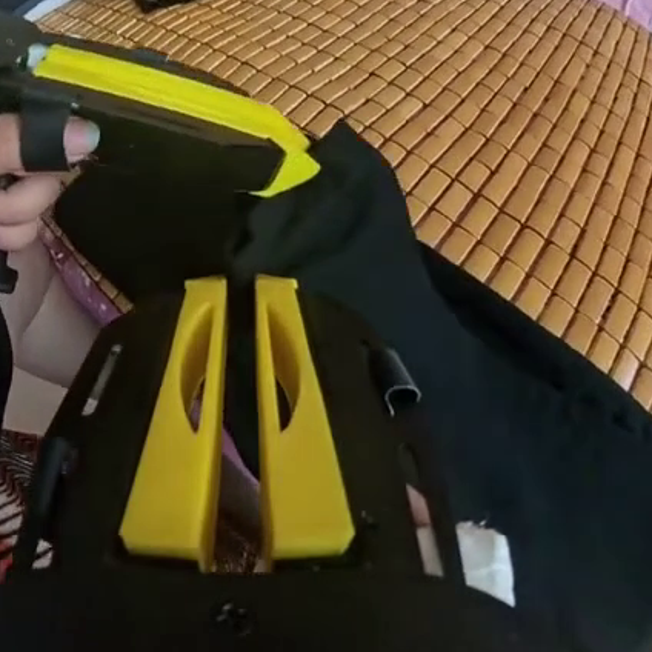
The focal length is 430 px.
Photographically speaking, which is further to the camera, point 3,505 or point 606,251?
point 606,251

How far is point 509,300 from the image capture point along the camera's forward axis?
35.0 centimetres

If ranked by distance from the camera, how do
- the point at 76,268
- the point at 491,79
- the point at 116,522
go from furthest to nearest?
1. the point at 491,79
2. the point at 76,268
3. the point at 116,522

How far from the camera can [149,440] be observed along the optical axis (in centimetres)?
7.1

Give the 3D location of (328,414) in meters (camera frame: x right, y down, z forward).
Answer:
(0.001, 0.017, 0.082)

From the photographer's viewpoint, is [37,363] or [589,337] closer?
[589,337]

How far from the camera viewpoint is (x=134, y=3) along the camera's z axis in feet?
1.692

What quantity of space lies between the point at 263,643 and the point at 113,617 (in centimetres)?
1.9

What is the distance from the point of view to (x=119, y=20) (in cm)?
50.0

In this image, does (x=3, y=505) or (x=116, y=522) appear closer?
(x=116, y=522)

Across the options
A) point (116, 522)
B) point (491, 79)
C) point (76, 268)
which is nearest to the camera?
point (116, 522)

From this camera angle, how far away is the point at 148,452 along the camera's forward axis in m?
0.069

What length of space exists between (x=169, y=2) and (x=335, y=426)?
2.241 feet

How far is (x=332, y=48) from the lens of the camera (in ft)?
1.530

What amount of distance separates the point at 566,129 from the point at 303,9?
0.374 metres

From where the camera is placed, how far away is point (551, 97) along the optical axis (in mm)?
451

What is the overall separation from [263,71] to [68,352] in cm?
45.1

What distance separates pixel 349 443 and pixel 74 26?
76.2 centimetres

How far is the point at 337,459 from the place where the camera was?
2.95 inches

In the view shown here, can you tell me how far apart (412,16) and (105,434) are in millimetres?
636

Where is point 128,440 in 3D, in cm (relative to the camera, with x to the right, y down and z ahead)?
(-3.4, 2.1, 7.0)

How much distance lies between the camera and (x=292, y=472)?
2.82 inches

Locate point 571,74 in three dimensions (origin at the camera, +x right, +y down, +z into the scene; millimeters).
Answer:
(335, -305, 467)
